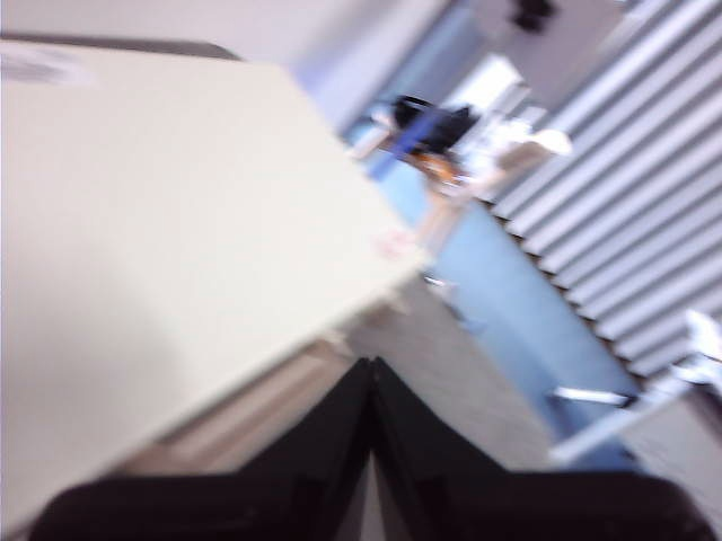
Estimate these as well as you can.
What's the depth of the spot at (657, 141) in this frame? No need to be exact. From the lens, the spot at (657, 141) is about 258 centimeters away.
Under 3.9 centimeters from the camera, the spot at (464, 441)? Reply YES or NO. NO
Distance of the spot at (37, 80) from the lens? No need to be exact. The spot at (37, 80) is at a depth of 26 centimeters.
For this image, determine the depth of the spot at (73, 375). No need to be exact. The spot at (73, 375) sits 19 centimeters from the camera.
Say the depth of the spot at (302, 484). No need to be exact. From where the picture was taken, the spot at (302, 484) is about 6 centimeters away.
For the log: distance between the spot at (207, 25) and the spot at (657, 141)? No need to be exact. A string stretched from the spot at (207, 25) to the spot at (657, 141) would measure 250 centimeters.
